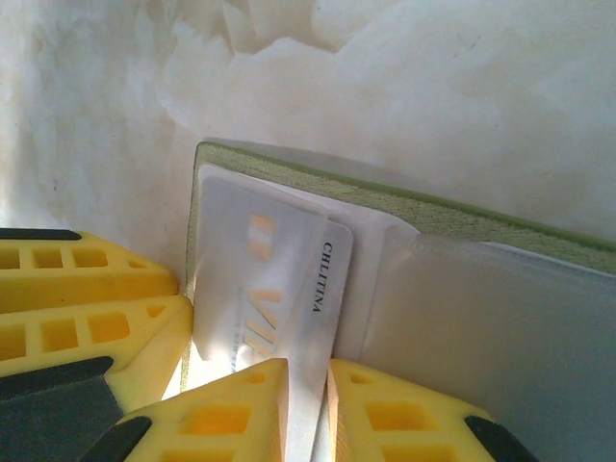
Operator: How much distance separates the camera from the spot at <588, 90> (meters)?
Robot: 0.062 m
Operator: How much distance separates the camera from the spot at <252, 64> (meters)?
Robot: 0.103 m
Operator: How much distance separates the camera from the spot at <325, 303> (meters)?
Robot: 0.093 m
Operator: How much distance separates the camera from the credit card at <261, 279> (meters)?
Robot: 0.105 m
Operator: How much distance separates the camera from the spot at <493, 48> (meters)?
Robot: 0.069 m
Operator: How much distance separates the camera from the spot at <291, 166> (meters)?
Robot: 0.099 m
